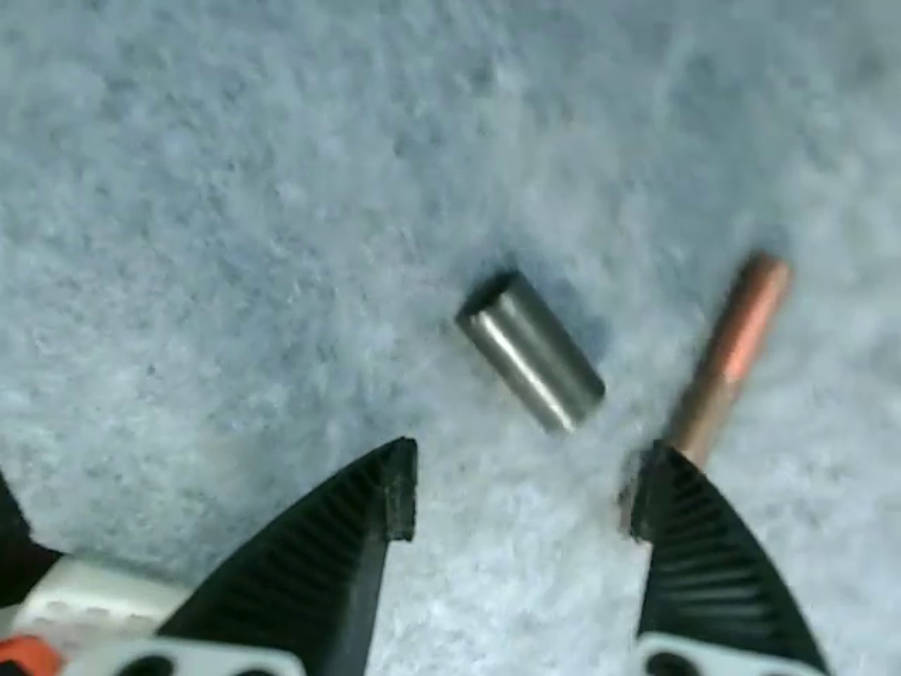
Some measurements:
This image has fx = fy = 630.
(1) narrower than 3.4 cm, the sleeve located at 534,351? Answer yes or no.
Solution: Yes.
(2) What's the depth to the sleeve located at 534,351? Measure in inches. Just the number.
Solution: 5.3
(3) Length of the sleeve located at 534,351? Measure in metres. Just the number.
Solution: 0.038
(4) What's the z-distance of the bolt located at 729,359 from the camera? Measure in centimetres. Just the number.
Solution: 14.0
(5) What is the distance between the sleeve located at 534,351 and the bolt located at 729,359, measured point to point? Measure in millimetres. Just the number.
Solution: 44
